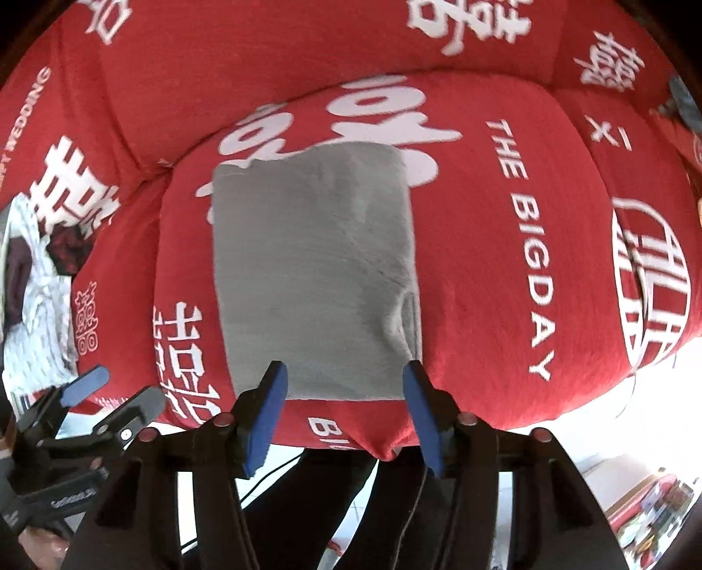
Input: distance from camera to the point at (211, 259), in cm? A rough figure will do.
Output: 35 cm
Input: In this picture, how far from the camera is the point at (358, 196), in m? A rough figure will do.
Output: 0.25 m
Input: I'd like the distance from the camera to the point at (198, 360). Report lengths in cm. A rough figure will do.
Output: 35 cm
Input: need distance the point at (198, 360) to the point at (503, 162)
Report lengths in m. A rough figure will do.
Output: 0.49 m
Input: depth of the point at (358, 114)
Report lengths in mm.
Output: 323 mm
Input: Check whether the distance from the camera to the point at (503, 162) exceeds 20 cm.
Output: Yes
